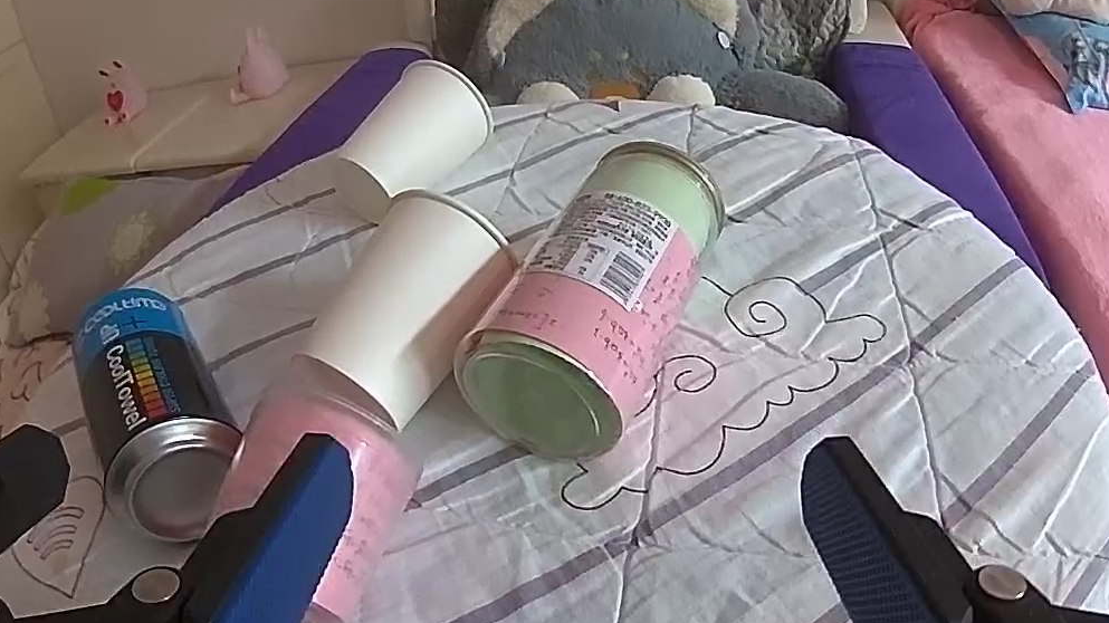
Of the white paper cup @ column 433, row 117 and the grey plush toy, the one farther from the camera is the grey plush toy.
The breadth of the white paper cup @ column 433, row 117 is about 61 mm.
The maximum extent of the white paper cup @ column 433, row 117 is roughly 105 mm.
